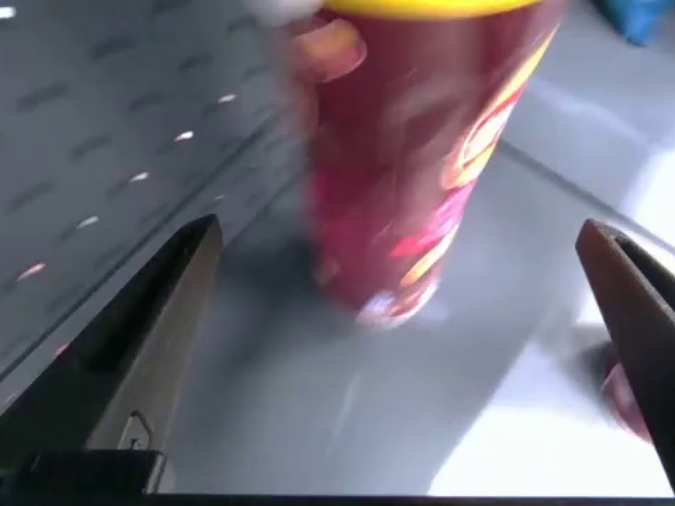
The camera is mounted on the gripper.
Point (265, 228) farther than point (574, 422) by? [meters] 0.048 meters
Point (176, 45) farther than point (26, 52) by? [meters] 0.037 meters
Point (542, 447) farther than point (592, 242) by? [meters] 0.099 meters
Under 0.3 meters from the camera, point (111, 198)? yes
